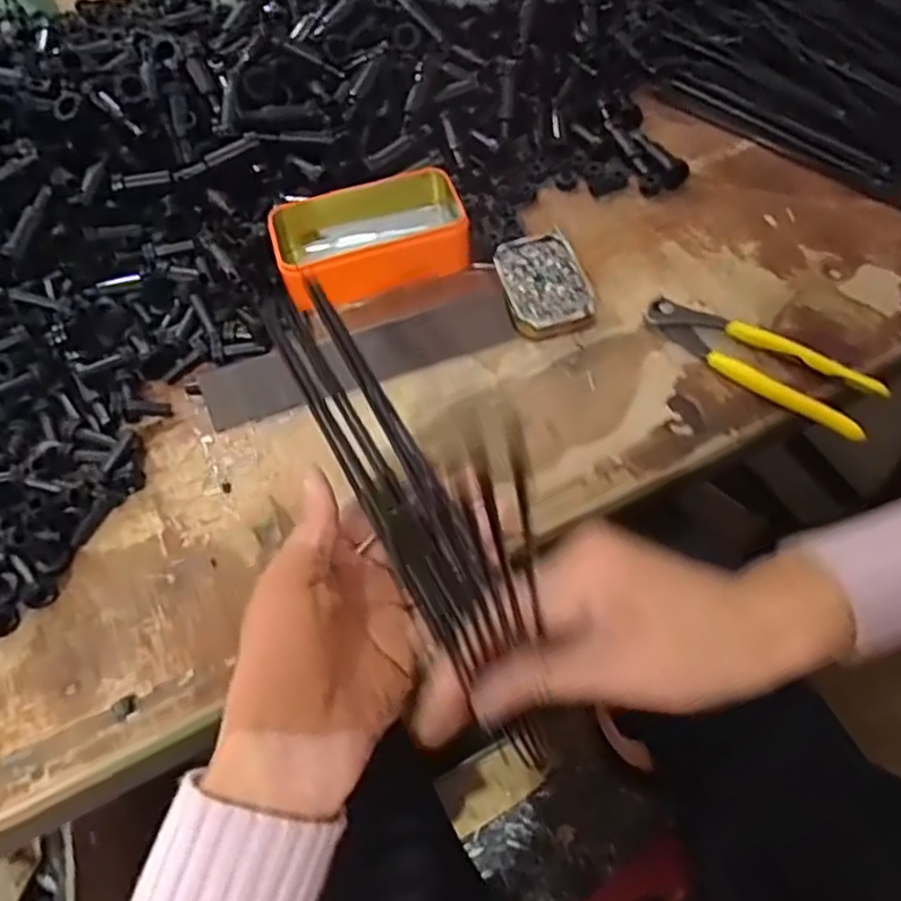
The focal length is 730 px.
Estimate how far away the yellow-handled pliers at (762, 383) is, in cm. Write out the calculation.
Edge pixels: (645, 322), (860, 426)
Physical size across the view ≈ 16.6 cm
Size in pixels = √((860 - 645)² + (426 - 322)²) = 239 px
Distance = focal length · physical size / size in pixels = 730 · 16.6 / 239 = 50.7 cm
